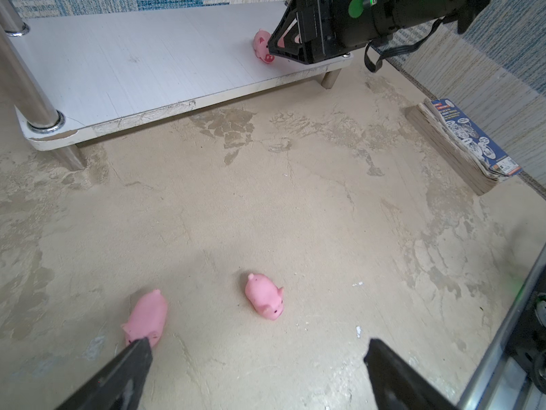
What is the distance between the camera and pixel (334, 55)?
24.7 centimetres
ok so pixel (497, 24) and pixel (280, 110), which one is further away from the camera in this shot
Pixel (497, 24)
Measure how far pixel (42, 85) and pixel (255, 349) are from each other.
34.6 centimetres
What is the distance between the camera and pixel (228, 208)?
29.6 centimetres
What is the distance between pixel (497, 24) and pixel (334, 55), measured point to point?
48.7 centimetres
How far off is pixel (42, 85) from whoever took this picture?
22.9 centimetres
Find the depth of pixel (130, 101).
25.1 centimetres
